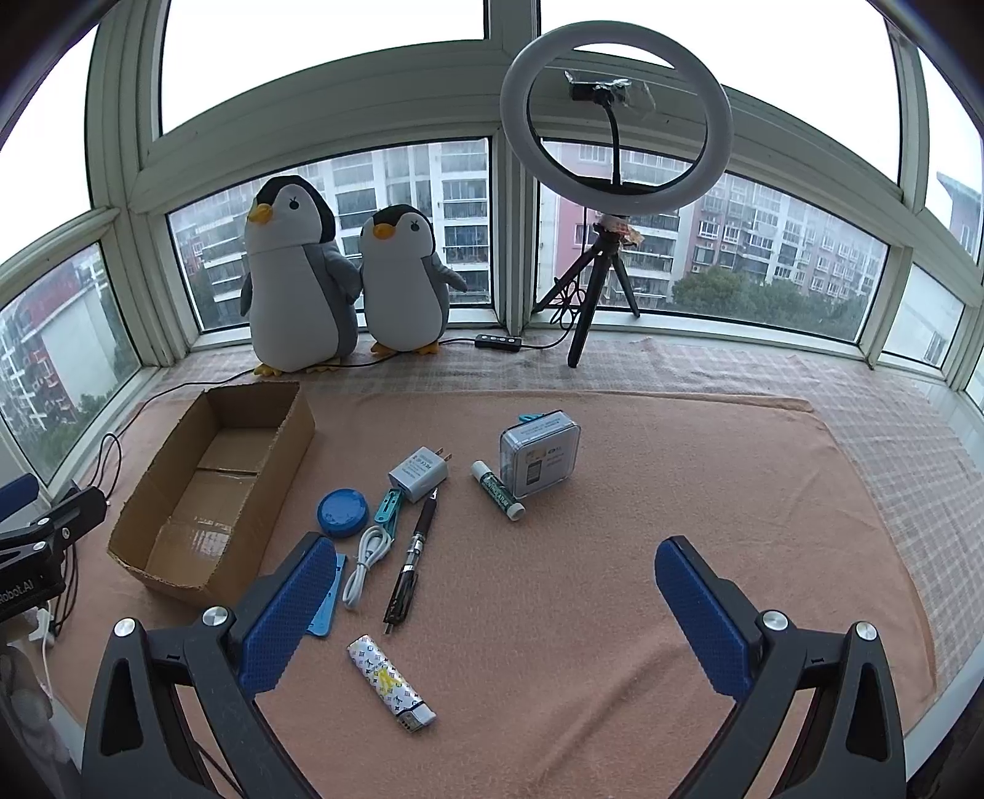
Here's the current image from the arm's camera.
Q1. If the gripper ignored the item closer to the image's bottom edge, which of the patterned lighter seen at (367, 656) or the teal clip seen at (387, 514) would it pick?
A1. the teal clip

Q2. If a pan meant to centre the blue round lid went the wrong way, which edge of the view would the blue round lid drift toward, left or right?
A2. left

